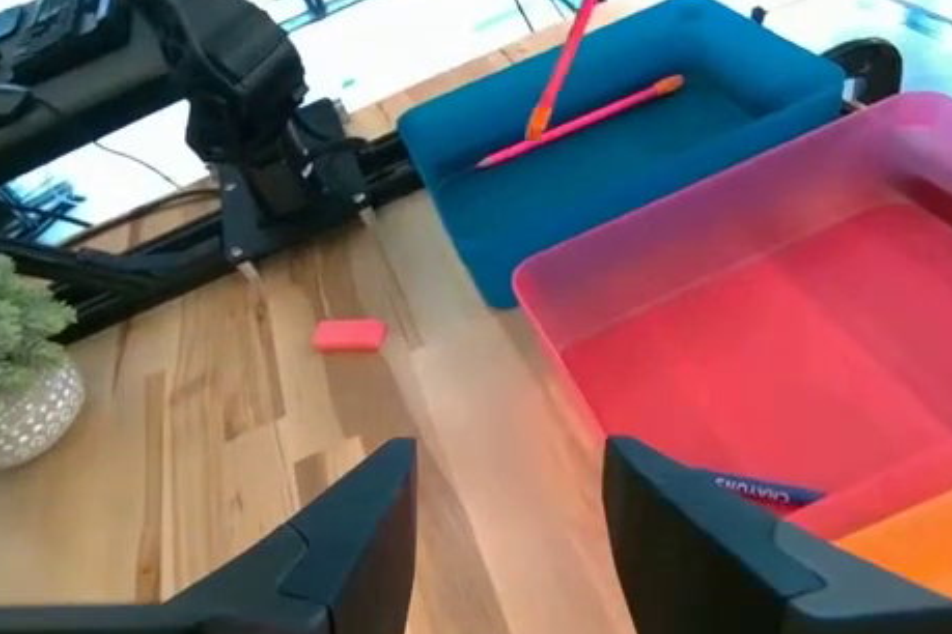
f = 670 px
- Is the claim 'the pink bin located at x=822, y=324 is not on the left side of the photo' correct?
- Yes
- If the pink eraser located at x=343, y=334 slid a bit leftward in the camera's view, would the room between it and the gripper become larger or smaller?
- Larger
